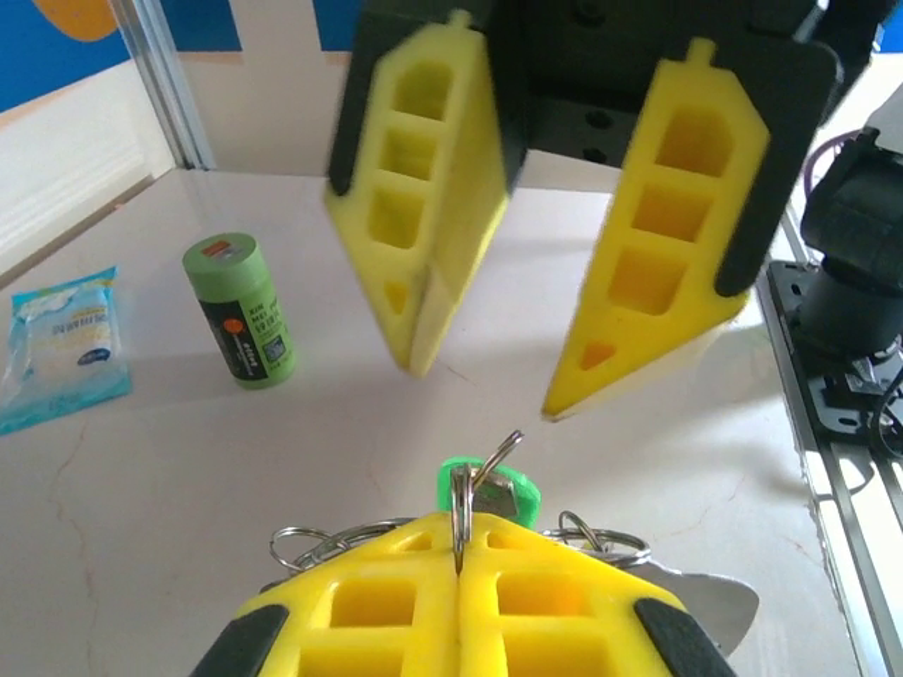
With x counting up from the image's left edge, would assigning the green cylinder located at column 227, row 268's x to the blue packet located at column 67, row 366 by mistake give an x that is too small or too large?
[A] too small
[B] too large
-> [B]
Starting at the blue packet located at column 67, row 366 and applying the offset to the green cylinder located at column 227, row 268 twice, on which side of the green cylinder located at column 227, row 268 do you land, right or left?
[A] left
[B] right
-> [B]
